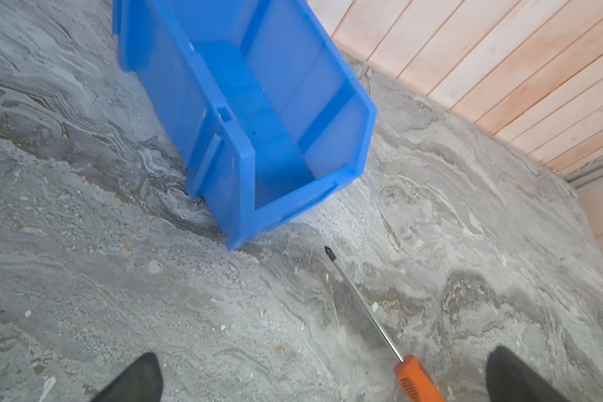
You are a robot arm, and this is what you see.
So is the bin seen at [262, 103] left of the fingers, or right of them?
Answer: left
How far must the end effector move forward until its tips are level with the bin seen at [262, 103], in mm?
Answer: approx. 323 millimetres
